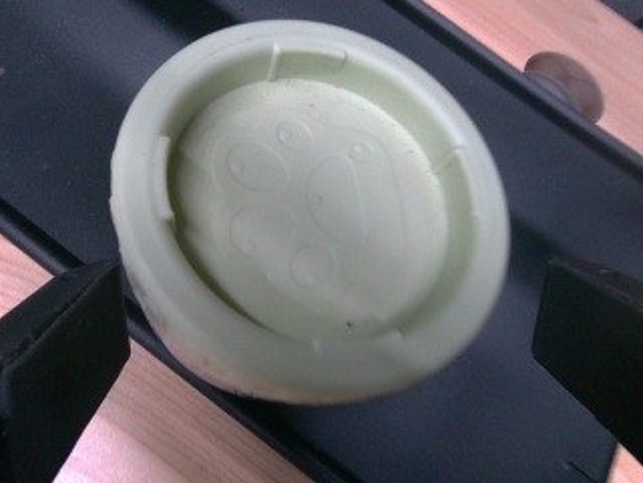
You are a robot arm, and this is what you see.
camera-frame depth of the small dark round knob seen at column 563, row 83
253 mm
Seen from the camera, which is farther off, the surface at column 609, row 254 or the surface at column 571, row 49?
The surface at column 571, row 49
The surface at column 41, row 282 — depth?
142 mm
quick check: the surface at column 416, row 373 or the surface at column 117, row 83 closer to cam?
The surface at column 416, row 373
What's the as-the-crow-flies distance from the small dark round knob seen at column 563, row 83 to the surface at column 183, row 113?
241 mm
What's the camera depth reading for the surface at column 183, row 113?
86 mm
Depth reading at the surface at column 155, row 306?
71 mm
